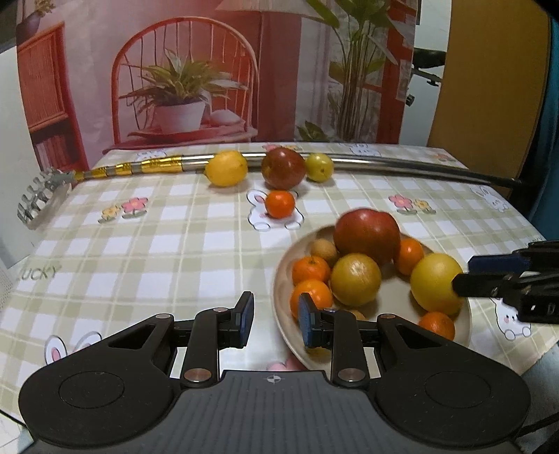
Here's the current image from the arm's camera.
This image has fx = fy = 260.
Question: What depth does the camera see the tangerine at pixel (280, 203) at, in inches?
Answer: 12.5 inches

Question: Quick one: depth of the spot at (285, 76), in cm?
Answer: 63.0 centimetres

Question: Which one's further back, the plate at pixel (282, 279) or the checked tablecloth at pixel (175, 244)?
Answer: the checked tablecloth

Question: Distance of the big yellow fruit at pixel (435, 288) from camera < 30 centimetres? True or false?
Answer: true

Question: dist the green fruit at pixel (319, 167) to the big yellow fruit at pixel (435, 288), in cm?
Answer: 25.6 centimetres

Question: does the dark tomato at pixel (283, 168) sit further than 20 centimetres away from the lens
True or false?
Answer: true

